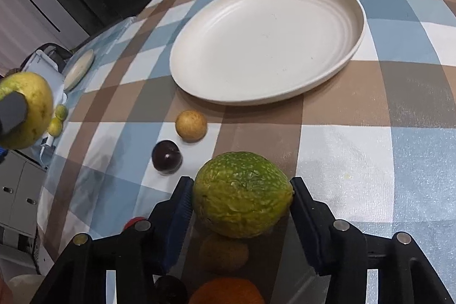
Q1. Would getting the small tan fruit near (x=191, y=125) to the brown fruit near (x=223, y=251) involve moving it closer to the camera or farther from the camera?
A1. Closer.

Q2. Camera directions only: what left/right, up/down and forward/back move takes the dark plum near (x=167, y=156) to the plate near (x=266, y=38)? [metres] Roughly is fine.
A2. Right 0.09 m, up 0.12 m, forward 0.05 m.

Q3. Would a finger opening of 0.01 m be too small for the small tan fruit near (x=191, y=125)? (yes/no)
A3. Yes.

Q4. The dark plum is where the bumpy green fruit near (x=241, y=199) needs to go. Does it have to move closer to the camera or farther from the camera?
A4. Farther.

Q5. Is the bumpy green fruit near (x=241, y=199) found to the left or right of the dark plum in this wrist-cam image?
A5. Right.

